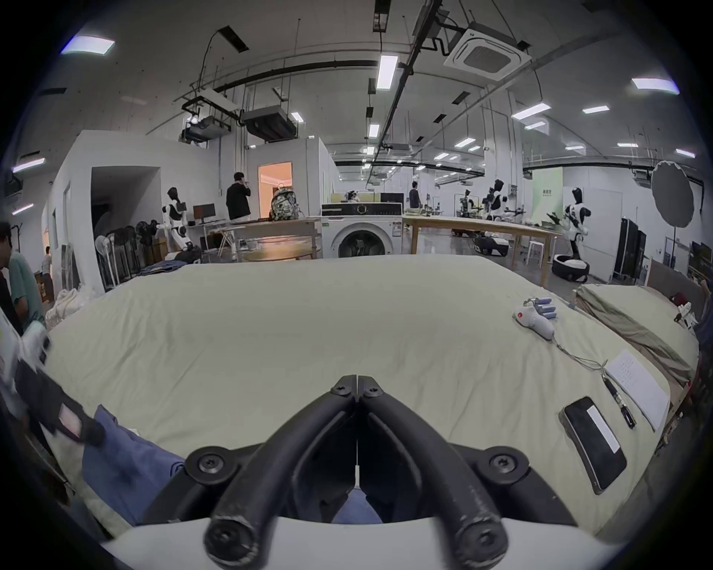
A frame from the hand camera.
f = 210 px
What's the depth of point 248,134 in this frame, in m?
approx. 5.070 meters
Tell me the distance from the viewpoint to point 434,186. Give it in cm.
approx. 732.8 centimeters
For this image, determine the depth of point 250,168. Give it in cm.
approx. 551.8 centimeters
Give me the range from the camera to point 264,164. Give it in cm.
approx. 554.0 centimeters
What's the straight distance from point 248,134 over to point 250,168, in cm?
approx. 119.5 centimeters
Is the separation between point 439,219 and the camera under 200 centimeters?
yes
